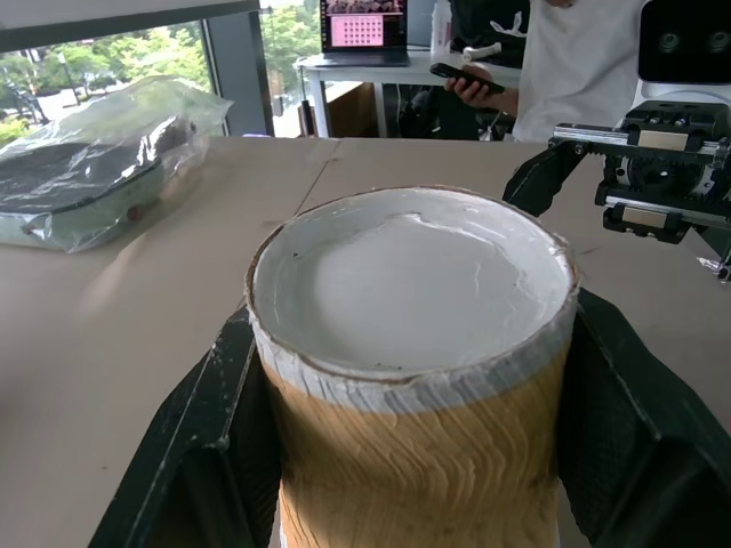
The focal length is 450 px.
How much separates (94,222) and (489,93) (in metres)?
0.875

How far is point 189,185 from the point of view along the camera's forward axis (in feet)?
1.774

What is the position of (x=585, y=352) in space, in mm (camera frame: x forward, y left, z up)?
(70, -35, -12)

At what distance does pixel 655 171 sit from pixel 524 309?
0.570ft

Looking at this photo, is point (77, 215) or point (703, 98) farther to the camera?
point (77, 215)

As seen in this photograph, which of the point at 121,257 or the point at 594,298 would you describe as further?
the point at 121,257

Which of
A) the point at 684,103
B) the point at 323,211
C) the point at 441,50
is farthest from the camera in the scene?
the point at 441,50

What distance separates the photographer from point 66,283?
0.379 meters

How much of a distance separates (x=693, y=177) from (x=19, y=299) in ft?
1.489

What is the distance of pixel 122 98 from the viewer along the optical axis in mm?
616

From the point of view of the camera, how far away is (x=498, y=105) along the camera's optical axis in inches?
40.89

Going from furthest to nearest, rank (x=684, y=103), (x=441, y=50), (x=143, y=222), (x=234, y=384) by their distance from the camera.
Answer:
1. (x=441, y=50)
2. (x=143, y=222)
3. (x=684, y=103)
4. (x=234, y=384)

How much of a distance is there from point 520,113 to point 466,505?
1111 mm

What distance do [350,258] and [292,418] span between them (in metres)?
0.031

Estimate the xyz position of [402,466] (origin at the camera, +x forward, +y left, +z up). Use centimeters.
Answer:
(6.1, -0.5, -2.6)

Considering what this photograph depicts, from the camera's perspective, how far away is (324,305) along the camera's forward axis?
0.074 metres

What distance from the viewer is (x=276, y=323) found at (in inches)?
2.68

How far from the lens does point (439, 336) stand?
0.216 feet

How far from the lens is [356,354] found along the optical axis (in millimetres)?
64

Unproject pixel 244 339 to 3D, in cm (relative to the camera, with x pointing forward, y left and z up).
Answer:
(7.6, 2.0, -1.1)

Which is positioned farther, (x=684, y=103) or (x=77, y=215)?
(x=77, y=215)

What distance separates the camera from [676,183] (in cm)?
19.3
